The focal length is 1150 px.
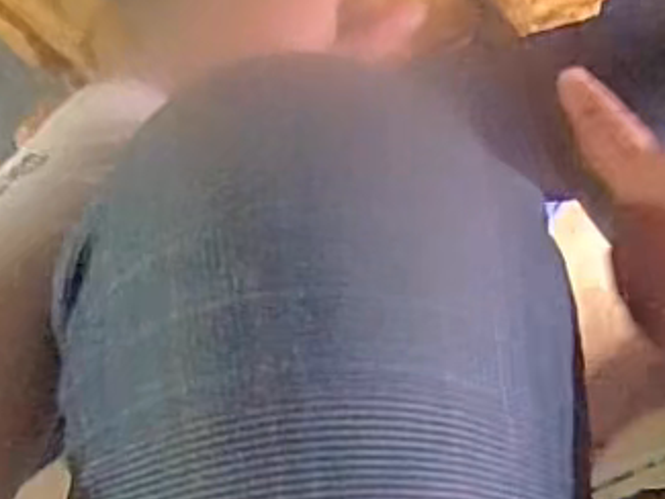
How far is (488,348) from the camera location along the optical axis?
0.306m

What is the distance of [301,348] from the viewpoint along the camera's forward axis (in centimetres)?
28.5

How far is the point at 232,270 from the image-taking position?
0.937ft

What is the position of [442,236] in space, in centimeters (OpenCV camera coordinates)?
(2.9, -0.4, 30.1)

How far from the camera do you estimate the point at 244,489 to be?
28.9cm

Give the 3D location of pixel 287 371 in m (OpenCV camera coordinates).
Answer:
(-0.010, 0.029, 0.284)

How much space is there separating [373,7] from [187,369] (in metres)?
0.251

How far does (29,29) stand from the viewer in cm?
68.9

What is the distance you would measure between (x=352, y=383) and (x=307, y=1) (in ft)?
0.689

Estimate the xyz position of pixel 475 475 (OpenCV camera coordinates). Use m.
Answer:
(0.038, 0.060, 0.304)

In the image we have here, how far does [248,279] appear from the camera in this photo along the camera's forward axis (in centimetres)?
28.5

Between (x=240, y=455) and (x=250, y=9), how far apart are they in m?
0.222

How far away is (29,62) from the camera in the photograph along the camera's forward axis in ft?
2.322

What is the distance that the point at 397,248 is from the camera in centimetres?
29.4

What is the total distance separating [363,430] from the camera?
290mm
